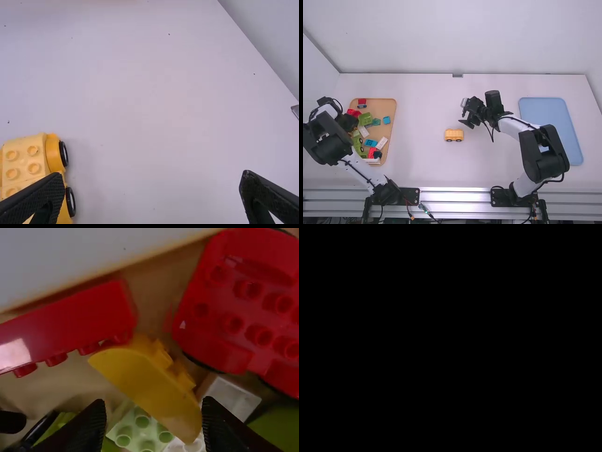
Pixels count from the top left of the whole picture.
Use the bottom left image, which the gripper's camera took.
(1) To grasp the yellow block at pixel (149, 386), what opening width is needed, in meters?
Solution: Something like 0.026 m.
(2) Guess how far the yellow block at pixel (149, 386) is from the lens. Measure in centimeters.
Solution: I'd estimate 7.9 cm.
